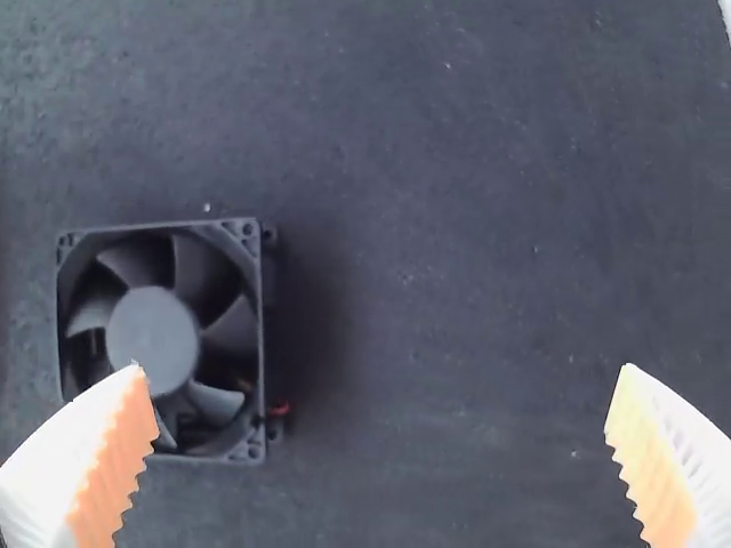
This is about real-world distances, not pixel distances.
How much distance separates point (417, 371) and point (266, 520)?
95 millimetres

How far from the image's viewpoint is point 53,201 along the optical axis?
0.875ft

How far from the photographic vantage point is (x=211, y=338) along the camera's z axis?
0.23 m

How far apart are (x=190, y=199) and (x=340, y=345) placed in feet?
0.30

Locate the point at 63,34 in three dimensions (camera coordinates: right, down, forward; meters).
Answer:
(-0.164, -0.134, 0.267)

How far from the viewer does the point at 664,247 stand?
0.797 feet

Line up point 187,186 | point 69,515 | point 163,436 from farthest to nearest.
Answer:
1. point 187,186
2. point 163,436
3. point 69,515

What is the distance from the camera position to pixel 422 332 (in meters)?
0.25

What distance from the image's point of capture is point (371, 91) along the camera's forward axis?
25.4 centimetres

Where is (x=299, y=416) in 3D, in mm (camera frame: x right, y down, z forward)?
(-31, 53, 256)

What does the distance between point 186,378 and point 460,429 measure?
111 mm

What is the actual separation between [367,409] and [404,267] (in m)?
0.06

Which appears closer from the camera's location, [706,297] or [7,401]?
[706,297]

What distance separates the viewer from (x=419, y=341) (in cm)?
25.1

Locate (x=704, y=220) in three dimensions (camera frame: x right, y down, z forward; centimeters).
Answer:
(14.6, -3.0, 24.2)

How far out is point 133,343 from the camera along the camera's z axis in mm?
230

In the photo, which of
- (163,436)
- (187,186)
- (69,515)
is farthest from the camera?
(187,186)

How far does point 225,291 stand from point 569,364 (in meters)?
0.14

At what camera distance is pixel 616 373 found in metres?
0.24

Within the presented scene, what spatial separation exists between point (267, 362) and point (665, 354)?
165 mm

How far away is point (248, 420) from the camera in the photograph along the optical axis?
8.93 inches

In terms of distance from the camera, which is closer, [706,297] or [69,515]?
[69,515]
